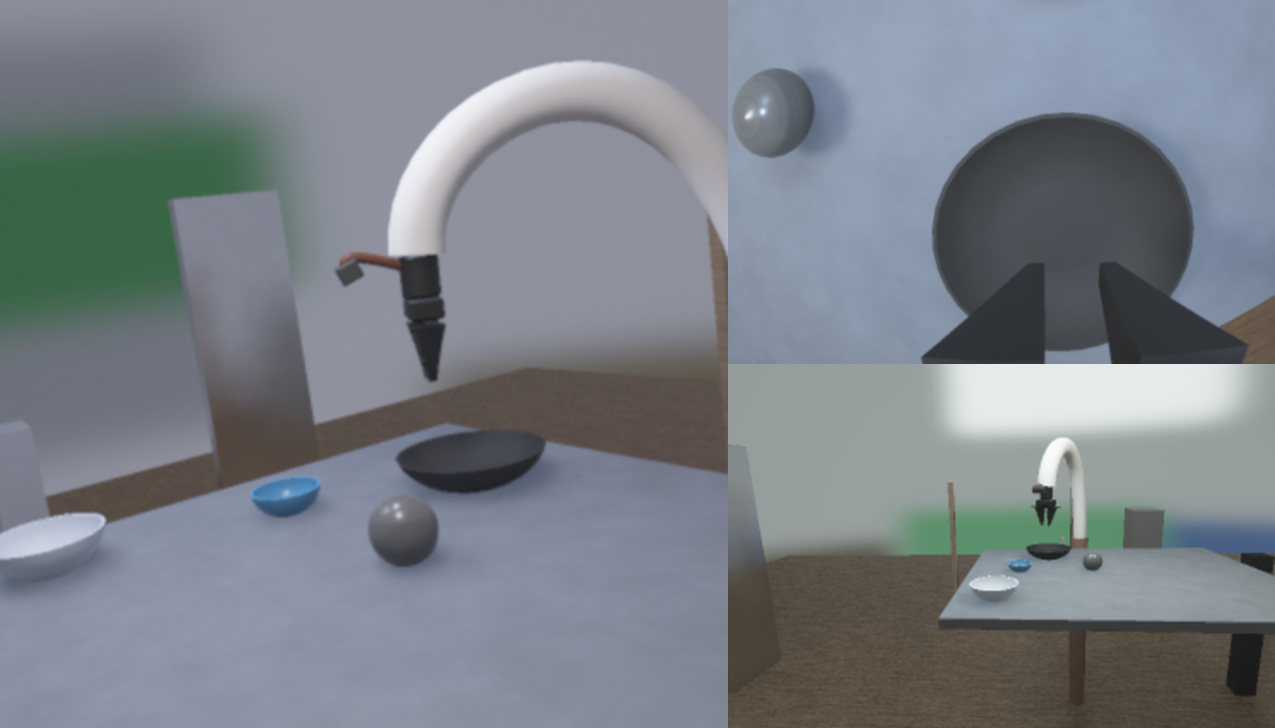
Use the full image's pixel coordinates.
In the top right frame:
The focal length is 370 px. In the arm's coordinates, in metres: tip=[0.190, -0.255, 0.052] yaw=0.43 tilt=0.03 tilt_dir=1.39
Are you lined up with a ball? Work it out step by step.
Ball: at (773, 112)
Spot straight below the gripper: (1057, 183)
Offset right in the image ≈ -0.196 m
Offset up in the image ≈ 0.073 m
Image right, in the arm's axes = (cos(yaw), sin(yaw)) = (cos(0.43), sin(0.43)) = (0.909, 0.417)
Image up, in the arm's axes = (-sin(yaw), cos(yaw)) = (-0.417, 0.909)
Move = offset right × image right + offset up × image up = -0.196 × (0.909, 0.417) + 0.073 × (-0.417, 0.909) = (-0.209, -0.015) m
Goal = tip + move = (0.190, -0.255) + (-0.209, -0.015) = (-0.019, -0.270) m
Length of the move = √((-0.209)² + (-0.015)²) = 0.210 m
Lined up (within 0.02 m)? 0.210 ≥ 0.02, so no
